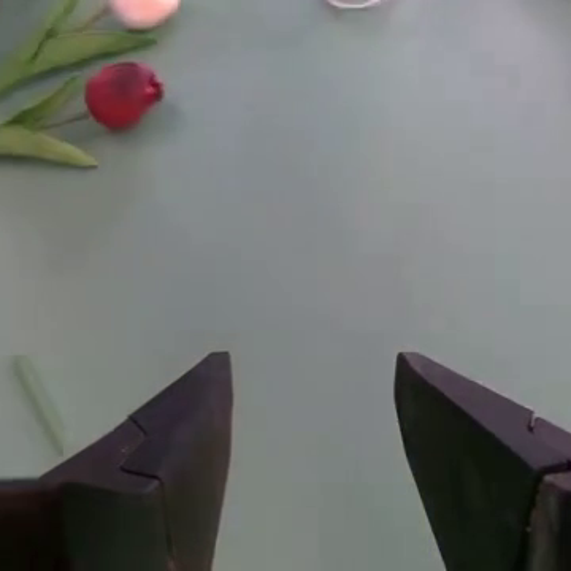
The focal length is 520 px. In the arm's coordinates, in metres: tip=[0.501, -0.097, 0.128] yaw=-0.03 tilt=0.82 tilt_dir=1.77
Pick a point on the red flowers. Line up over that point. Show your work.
Red flowers: at (122, 95)
Where the gripper would land: (371, 450)
Gap right in the image ≈ -0.127 m
Gap up in the image ≈ 0.198 m
Image right, in the arm's axes = (cos(yaw), sin(yaw)) = (cos(-0.03), sin(-0.03)) = (1.000, -0.030)
Image up, in the arm's axes = (-sin(yaw), cos(yaw)) = (0.030, 1.000)
Move = gap right * image right + gap up * image up = -0.127 * (1.000, -0.030) + 0.198 * (0.030, 1.000) = (-0.121, 0.202) m
New position = tip + move = (0.501, -0.097) + (-0.121, 0.202) = (0.380, 0.105) m
Distance to move = sqrt((-0.121)^2 + 0.202^2) = 0.235 m
Lined up already (within 0.02 m)? 0.235 >= 0.02, so no
